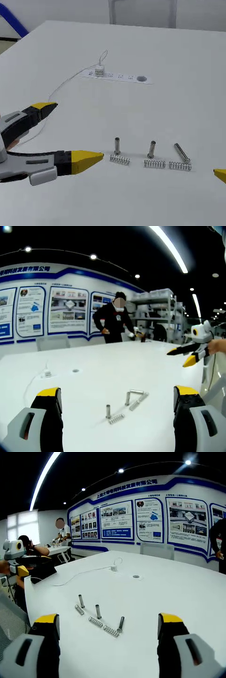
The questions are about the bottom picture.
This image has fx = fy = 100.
what is distance of the pins seen at (98,611) to the camera
Reply in plain English. -> It's about 288 millimetres away.
What's the distance from my viewpoint to pixel (109,524)? Reply in plain English. -> Roughly 2748 millimetres.
How much distance separates the camera from pixel (165,598)? Reply in plain English. -> That's 376 millimetres.
Need depth of pixel (180,580) from the camera. Reply in plain English. -> It's roughly 515 millimetres from the lens.
If I'm looking through this camera, how far away is pixel (123,503)? Reply in plain English. -> That's 2245 millimetres.
